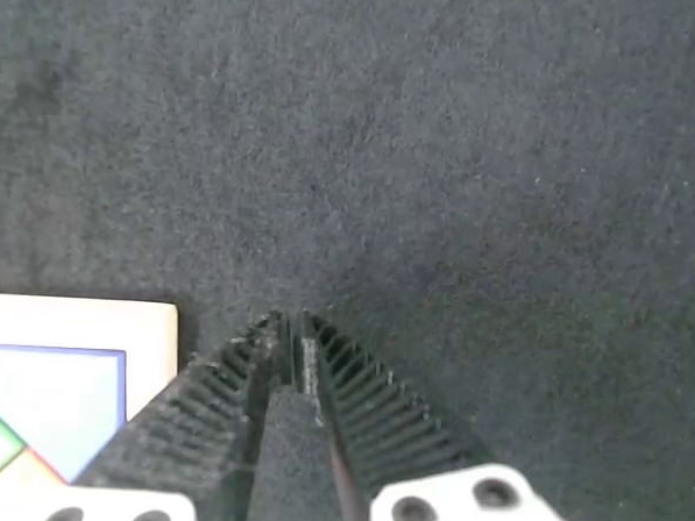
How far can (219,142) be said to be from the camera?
0.130m

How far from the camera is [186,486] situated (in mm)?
79

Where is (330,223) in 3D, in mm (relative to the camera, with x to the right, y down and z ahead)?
(-4, -9, 135)

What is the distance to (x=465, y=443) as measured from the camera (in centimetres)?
8.9

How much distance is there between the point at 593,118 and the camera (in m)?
0.133

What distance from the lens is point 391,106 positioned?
131 millimetres

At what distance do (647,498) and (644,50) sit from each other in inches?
4.73

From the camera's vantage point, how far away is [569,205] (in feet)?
0.449

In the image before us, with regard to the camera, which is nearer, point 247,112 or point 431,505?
point 431,505

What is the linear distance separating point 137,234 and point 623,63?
128 mm

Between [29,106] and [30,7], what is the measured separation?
0.91 inches

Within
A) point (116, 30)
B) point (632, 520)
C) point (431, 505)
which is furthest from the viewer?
point (632, 520)

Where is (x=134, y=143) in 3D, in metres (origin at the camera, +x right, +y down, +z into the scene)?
(-0.053, -0.029, 0.129)

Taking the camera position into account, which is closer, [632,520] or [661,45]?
[661,45]

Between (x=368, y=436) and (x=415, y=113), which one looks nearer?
(x=368, y=436)

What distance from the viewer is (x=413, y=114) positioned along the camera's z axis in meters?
0.131

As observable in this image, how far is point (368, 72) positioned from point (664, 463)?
0.436ft

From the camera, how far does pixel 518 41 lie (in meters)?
0.130

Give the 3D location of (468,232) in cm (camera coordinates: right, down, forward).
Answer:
(3.1, -0.7, 13.7)

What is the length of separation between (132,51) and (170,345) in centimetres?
7.3

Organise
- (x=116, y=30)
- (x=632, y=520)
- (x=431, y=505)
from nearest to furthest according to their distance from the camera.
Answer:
(x=431, y=505)
(x=116, y=30)
(x=632, y=520)

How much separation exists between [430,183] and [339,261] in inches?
1.20

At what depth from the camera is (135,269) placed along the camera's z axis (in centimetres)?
13.5
